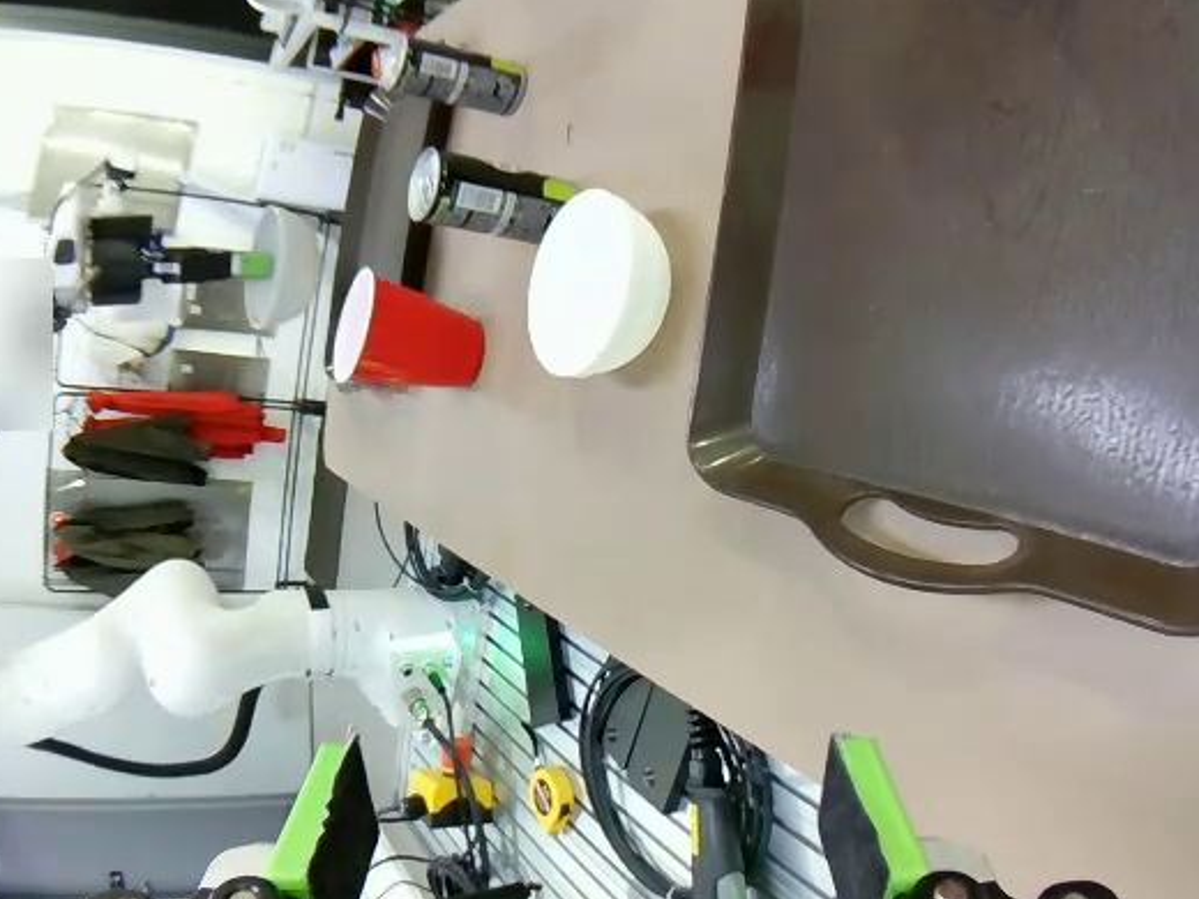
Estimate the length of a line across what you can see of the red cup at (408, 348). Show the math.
True size ≈ 7.9 cm
Opposite edges: (405, 385), (414, 291)
Size in the image = √((414 − 405)² + (385 − 291)²) = 94 px
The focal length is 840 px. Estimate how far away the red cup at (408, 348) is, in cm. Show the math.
Distance from the camera = focal length × true size / size in the image = 840 × 7.9 / 94 = 70.6 cm
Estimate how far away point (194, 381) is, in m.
3.82
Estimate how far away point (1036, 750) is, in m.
0.28
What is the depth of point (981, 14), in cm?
28.8
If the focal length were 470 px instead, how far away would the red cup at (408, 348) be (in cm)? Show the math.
Distance from the camera = focal length × true size / size in the image = 470 × 7.9 / 94 = 39.5 cm
